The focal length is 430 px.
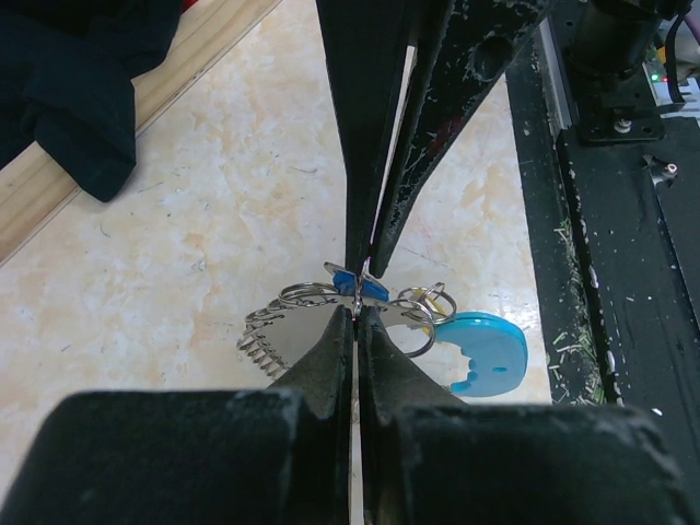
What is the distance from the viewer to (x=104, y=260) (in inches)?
14.11

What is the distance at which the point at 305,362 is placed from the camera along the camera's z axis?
0.096 meters

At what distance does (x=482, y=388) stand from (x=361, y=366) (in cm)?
13.8

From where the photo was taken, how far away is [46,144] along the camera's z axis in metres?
0.346

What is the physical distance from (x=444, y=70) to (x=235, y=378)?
27.2 cm

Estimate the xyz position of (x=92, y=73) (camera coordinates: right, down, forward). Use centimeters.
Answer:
(-21.3, -15.3, 34.3)

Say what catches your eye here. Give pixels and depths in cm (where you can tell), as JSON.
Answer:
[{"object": "beige worktop", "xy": [186, 218], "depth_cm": 37.1}, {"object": "keyring", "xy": [261, 316]}, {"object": "tiny blue-headed key", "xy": [348, 286], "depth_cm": 15.7}]

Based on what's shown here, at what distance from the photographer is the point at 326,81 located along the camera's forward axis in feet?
1.406

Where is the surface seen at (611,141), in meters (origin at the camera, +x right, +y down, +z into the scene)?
(0.218, -0.103, 0.359)

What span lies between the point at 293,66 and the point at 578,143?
286mm

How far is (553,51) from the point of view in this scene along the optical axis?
418 millimetres

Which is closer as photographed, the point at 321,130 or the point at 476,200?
the point at 476,200

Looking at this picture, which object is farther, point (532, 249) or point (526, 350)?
point (532, 249)

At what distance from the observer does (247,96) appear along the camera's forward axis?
16.87 inches

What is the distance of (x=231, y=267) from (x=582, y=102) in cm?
33.9

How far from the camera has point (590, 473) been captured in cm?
3.0

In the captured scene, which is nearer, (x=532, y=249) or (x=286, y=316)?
(x=286, y=316)

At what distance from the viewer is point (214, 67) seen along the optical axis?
17.73 inches
